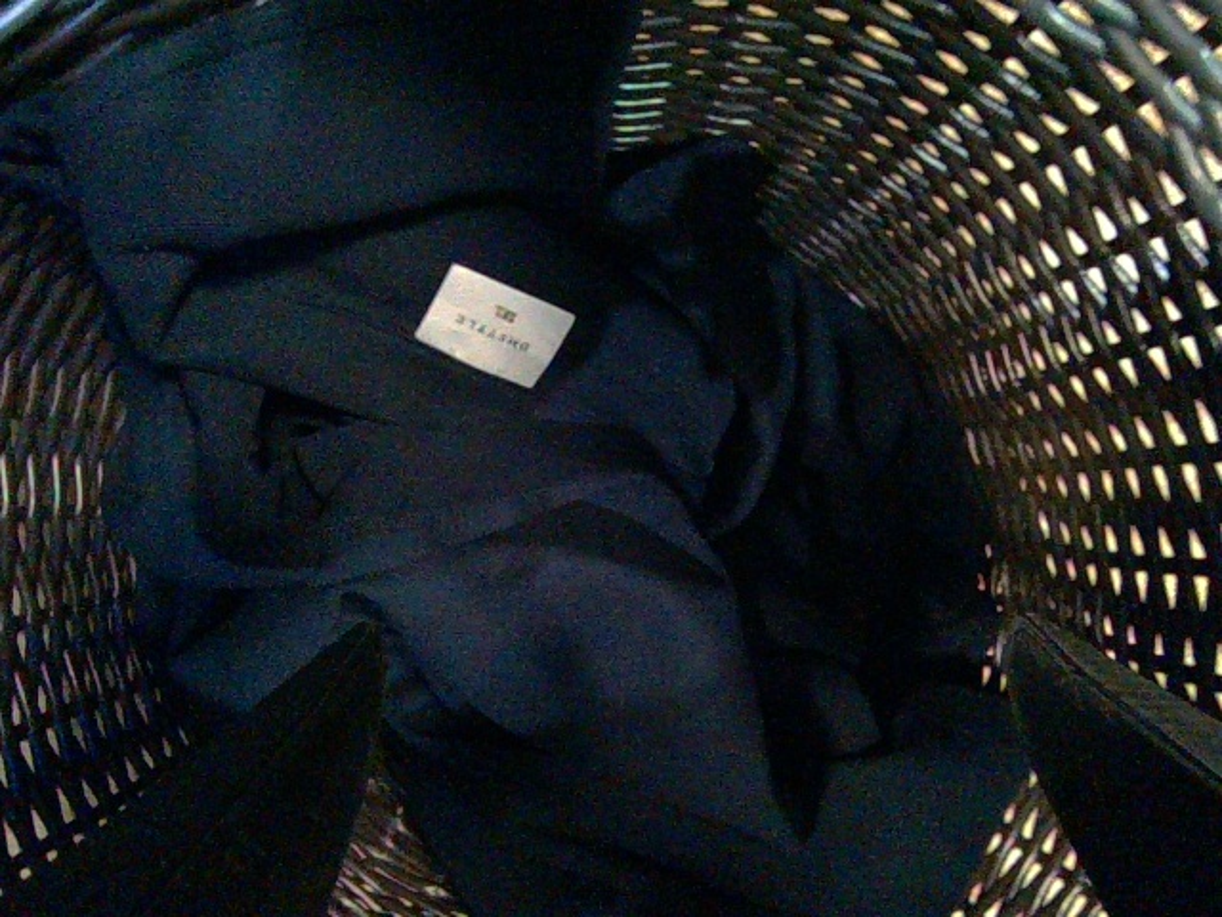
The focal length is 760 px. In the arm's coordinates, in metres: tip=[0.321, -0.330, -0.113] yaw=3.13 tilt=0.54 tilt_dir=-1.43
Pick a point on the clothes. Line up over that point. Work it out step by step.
Clothes: at (571, 575)
Going straight down, the gripper lands at: (673, 554)
Offset right in the image ≈ -0.027 m
Offset up in the image ≈ -0.005 m
Image right, in the arm's axes = (cos(yaw), sin(yaw)) = (cos(3.13), sin(3.13)) = (-1.000, 0.012)
Image up, in the arm's axes = (-sin(yaw), cos(yaw)) = (-0.012, -1.000)
Move = offset right × image right + offset up × image up = -0.027 × (-1.000, 0.012) + (-0.005) × (-0.012, -1.000) = (0.027, 0.005) m
Goal = tip + move = (0.321, -0.330) + (0.027, 0.005) = (0.348, -0.325) m
Distance to move = √(0.027² + 0.005²) = 0.027 m
Lined up to begin with (within 0.02 m)? 0.027 ≥ 0.02, so no
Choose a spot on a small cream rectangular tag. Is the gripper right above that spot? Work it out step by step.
Small cream rectangular tag: at (495, 323)
Going straight down, the gripper lands at: (673, 554)
Offset right in the image ≈ -0.051 m
Offset up in the image ≈ 0.062 m
Image right, in the arm's axes = (cos(yaw), sin(yaw)) = (cos(3.13), sin(3.13)) = (-1.000, 0.012)
Image up, in the arm's axes = (-sin(yaw), cos(yaw)) = (-0.012, -1.000)
Move = offset right × image right + offset up × image up = -0.051 × (-1.000, 0.012) + 0.062 × (-0.012, -1.000) = (0.050, -0.063) m
Goal = tip + move = (0.321, -0.330) + (0.050, -0.063) = (0.371, -0.393) m
Distance to move = √(0.050² + (-0.063)²) = 0.080 m
Lined up (within 0.02 m)? 0.080 ≥ 0.02, so no
